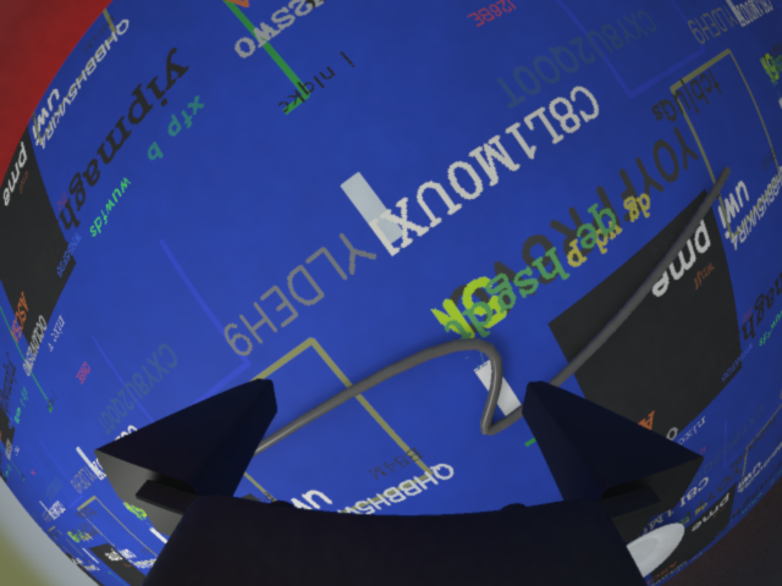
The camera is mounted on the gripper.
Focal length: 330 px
side offset from the fingertips to the plate at (655, 547) (centimetres; count right as positive): 30.7
the point at (668, 383) horizontal offset from tool tip (centimetres; count right as positive): 19.5
fingertip offset to the point at (208, 59) (centimetres; positive means right and up and forward): (-11.1, 15.1, 8.2)
Image vertical correction to aim the jaws at the plate at (655, 547): down
fingertips to the point at (452, 45) along approach axis (centimetres): 8.2
